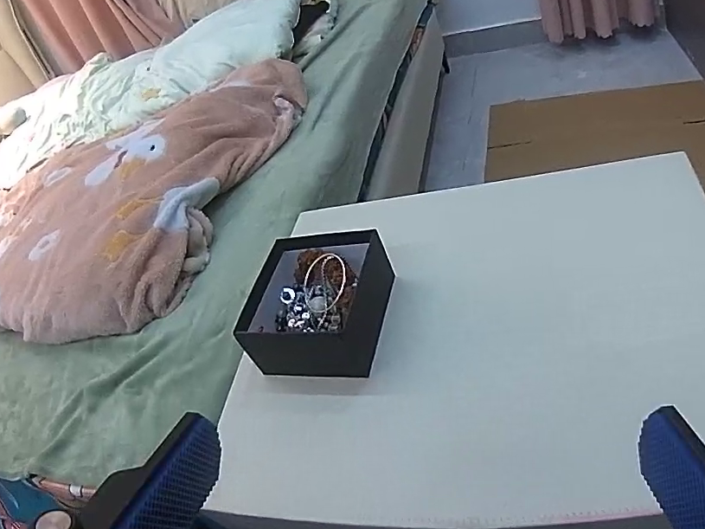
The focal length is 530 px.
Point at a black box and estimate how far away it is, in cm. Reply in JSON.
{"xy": [343, 352], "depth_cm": 40.6}
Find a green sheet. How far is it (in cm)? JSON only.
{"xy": [84, 410], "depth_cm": 48.7}
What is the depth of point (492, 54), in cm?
191.0
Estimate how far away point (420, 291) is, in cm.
48.3
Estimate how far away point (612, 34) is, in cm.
178.8
